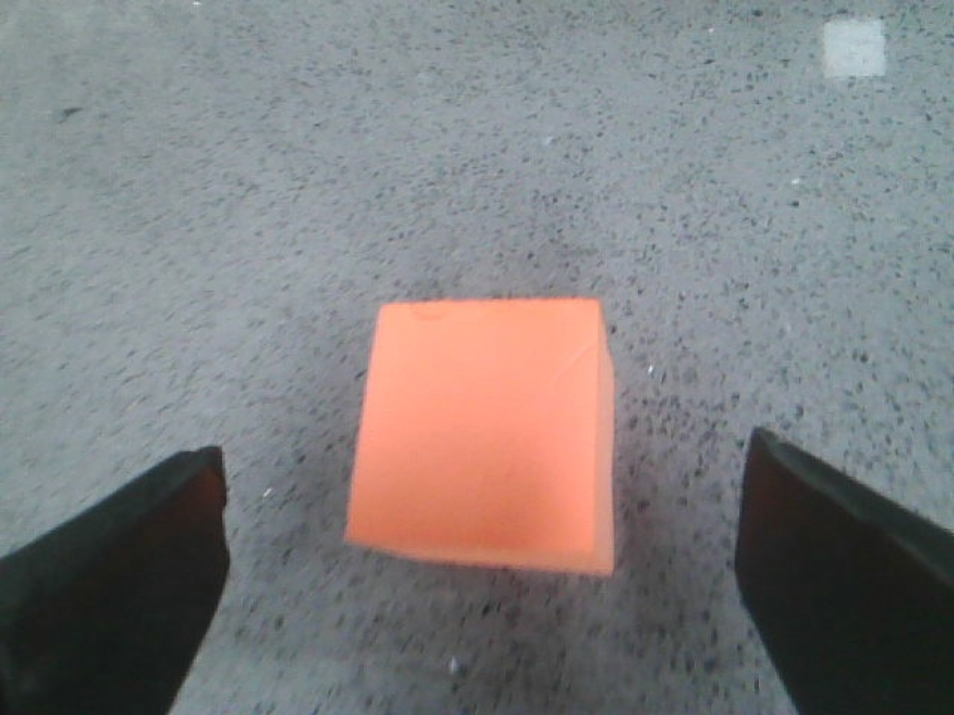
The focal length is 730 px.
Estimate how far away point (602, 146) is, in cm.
27.1
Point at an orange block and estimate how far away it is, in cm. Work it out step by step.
Position in the image: (485, 458)
Opposite edges: (479, 301), (479, 563)
Size in pixels = 563 − 301 = 262 px
True size ≈ 6.5 cm
Depth = focal length × true size ÷ size in pixels = 730 × 6.5 ÷ 262 = 18.1 cm
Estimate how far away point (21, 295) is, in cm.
31.4
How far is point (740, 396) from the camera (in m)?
0.23
